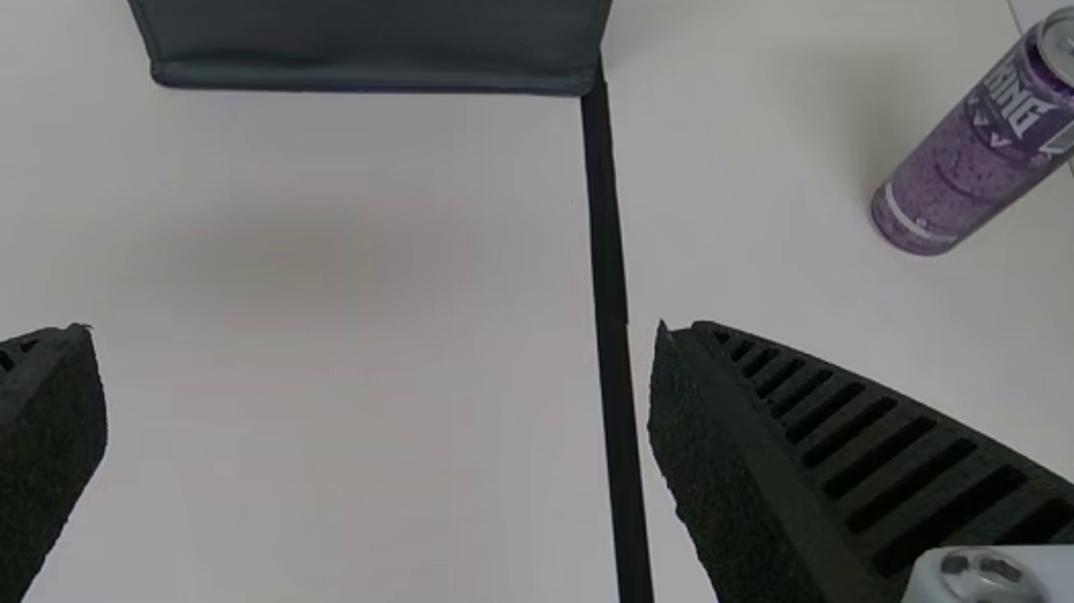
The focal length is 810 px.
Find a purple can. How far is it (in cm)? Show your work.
Location: (985, 150)
Opposite edges: (961, 98), (1044, 177)
Span in the image = √((1044 - 961)² + (177 - 98)²) = 115 px
Physical span ≈ 5.8 cm
Depth = focal length × physical span / span in the image = 810 × 5.8 / 115 = 40.9 cm
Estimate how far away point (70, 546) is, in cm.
41.4
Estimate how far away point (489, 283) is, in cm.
48.2
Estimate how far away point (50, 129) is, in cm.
52.1
